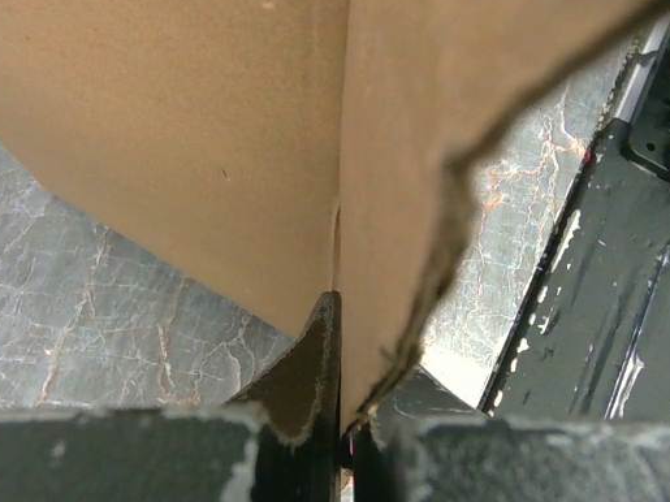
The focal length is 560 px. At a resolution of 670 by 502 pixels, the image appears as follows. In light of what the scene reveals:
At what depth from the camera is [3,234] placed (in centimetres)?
30.9

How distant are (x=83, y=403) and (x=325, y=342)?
0.226 m

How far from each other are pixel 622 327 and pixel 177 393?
0.252 m

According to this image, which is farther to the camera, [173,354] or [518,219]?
[518,219]

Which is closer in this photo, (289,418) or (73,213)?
(289,418)

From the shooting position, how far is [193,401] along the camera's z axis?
0.960 feet

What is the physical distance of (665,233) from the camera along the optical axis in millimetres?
341

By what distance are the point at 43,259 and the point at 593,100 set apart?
35.4 centimetres

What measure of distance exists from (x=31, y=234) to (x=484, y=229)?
256 millimetres

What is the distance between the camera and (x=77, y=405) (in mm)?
288

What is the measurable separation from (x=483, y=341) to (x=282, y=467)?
28.6 centimetres

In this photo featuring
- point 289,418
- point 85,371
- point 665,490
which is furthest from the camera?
point 85,371

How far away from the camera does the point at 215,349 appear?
11.86 inches

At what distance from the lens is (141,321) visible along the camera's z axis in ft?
0.991

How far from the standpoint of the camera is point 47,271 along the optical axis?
30.5cm

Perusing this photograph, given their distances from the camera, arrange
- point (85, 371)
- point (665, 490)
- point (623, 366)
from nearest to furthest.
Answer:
point (665, 490) < point (85, 371) < point (623, 366)

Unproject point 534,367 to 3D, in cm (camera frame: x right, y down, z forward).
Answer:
(11.1, 6.5, 31.2)

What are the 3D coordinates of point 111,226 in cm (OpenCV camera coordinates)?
(-12.1, -1.3, 30.9)

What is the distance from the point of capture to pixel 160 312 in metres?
0.304

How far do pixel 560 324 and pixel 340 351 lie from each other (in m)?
0.252

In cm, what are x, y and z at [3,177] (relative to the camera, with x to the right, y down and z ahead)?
(-18.6, -4.1, 31.9)

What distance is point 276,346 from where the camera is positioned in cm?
30.4
